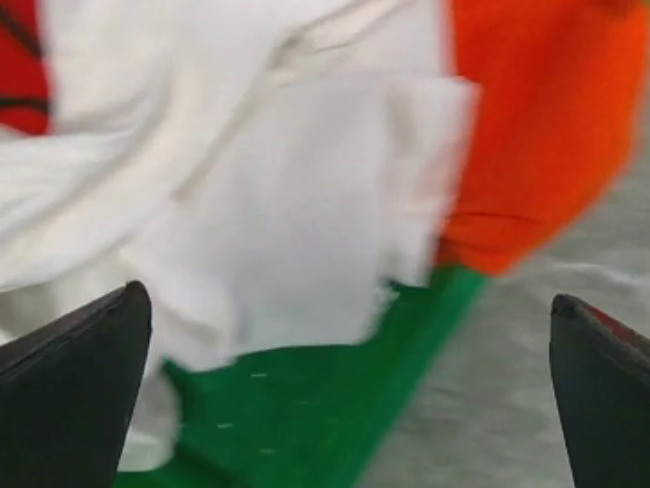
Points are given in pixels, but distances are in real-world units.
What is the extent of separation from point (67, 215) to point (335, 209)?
95 mm

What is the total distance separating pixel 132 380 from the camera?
144 mm

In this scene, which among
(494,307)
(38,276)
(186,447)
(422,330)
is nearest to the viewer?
(38,276)

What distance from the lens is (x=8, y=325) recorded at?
0.268m

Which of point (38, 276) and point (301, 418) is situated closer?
point (38, 276)

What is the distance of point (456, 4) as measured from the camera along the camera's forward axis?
11.51 inches

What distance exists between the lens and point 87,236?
25.8cm

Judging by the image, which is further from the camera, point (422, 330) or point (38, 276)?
point (422, 330)

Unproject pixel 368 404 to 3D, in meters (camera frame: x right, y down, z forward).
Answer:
(0.017, 0.063, 0.279)

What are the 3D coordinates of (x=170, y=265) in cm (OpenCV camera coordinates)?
(-5.8, 0.8, 27.3)

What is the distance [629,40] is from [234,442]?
242 mm

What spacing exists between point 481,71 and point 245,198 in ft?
0.368

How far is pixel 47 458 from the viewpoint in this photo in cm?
10.8

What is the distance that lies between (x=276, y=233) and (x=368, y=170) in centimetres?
4.2

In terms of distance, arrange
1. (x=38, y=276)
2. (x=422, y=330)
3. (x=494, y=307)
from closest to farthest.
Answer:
(x=38, y=276) < (x=422, y=330) < (x=494, y=307)

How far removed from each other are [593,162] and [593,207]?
79mm

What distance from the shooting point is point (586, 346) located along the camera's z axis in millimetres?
123

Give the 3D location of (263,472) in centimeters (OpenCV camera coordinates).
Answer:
(-2.7, 10.4, 32.5)

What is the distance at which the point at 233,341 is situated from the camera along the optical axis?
0.283 m

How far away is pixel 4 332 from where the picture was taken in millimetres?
260

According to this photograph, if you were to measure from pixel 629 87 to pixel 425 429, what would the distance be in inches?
7.15

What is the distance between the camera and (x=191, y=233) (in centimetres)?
27.0

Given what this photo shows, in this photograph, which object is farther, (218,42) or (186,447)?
(186,447)
